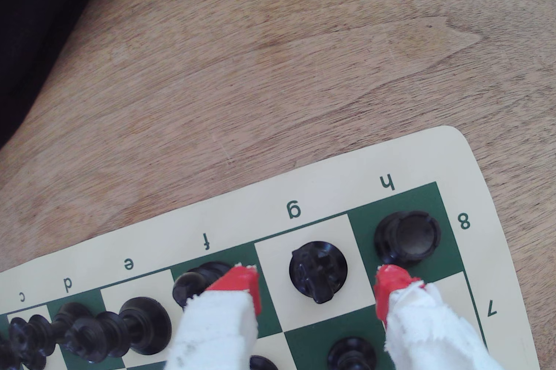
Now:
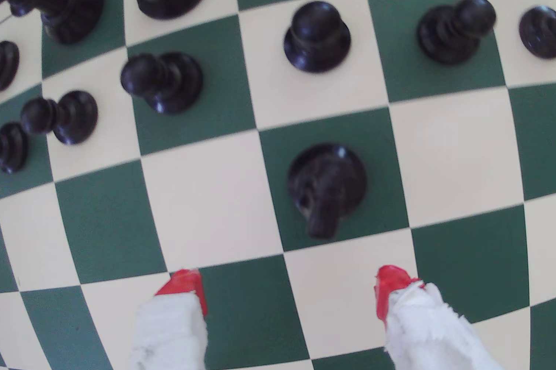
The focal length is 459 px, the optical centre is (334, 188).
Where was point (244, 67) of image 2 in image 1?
out of view
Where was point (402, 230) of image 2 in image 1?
out of view
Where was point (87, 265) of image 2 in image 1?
out of view
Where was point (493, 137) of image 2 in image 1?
out of view
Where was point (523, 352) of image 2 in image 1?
out of view
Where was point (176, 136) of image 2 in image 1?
out of view
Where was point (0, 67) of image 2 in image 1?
[34, 359]
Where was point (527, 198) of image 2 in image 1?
out of view
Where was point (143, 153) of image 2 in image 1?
out of view
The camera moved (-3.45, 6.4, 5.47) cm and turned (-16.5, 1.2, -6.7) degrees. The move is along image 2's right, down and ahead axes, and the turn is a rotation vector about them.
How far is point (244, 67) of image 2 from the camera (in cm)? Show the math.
Same point in image 1: out of view, so can't triangulate
Depth ≈ 12.6 cm
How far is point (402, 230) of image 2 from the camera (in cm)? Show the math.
Same point in image 1: out of view, so can't triangulate
Depth ≈ 13.3 cm
